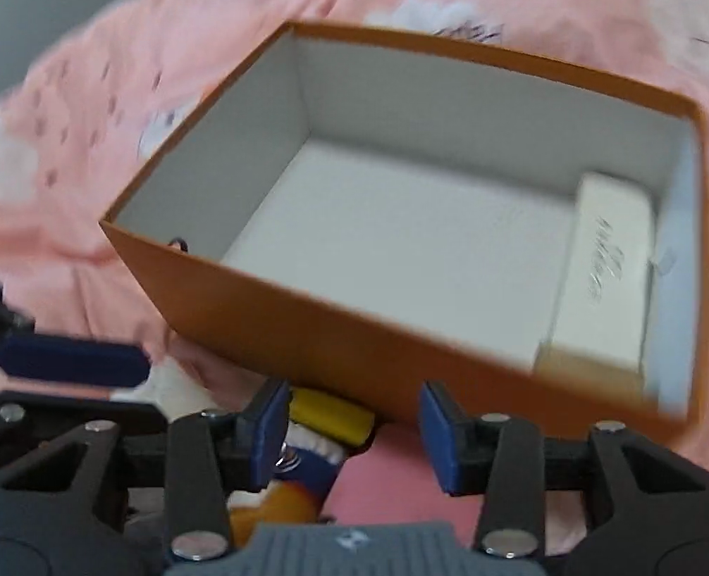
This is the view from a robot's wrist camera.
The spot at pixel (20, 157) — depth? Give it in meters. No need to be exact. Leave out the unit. 0.46
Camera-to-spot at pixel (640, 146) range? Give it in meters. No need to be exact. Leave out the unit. 0.31
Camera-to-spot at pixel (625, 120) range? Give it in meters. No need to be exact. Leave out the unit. 0.30
